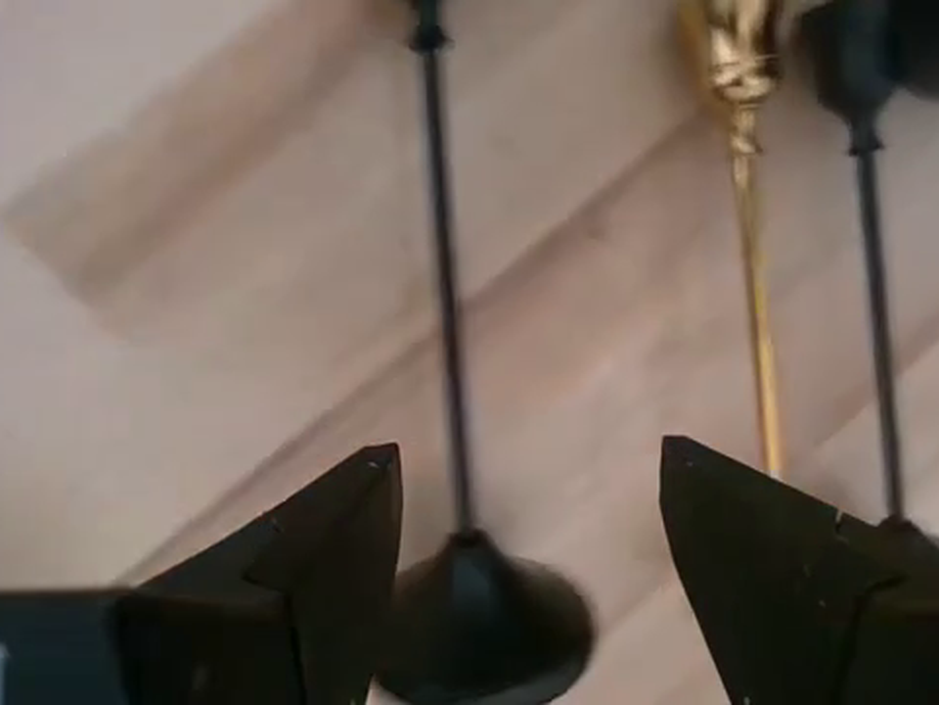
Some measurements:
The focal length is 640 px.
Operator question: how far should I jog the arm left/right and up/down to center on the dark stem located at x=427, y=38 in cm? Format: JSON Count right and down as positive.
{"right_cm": -2.4, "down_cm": -7.8}
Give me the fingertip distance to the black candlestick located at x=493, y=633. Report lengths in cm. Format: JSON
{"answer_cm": 8.0}
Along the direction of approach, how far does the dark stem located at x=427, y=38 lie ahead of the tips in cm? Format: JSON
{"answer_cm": 9.4}
